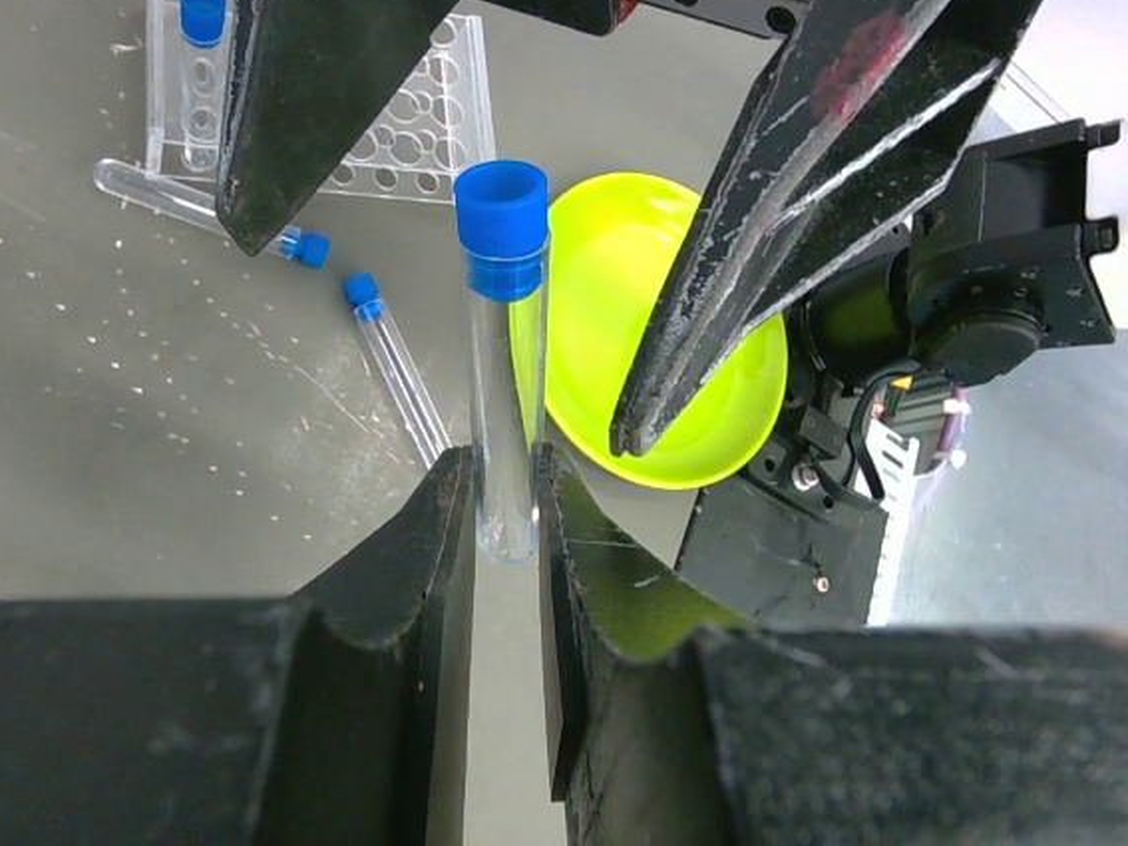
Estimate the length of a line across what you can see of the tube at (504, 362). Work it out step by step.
Actual span ≈ 1.1 cm
Endpoints: (472, 362), (544, 362)
Span in the image = 544 - 472 = 72 px
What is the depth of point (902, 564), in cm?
41.7
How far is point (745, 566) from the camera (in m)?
0.372
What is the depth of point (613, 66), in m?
0.411
